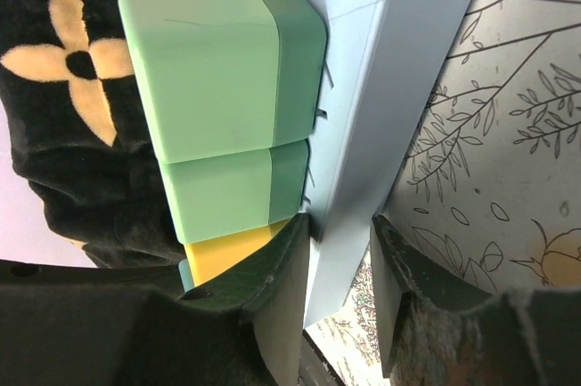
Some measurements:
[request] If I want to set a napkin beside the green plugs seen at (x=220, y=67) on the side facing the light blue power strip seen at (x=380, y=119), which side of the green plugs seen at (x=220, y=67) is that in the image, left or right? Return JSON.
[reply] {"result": "right"}
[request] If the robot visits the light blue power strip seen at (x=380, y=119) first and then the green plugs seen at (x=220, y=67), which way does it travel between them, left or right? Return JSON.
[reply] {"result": "left"}
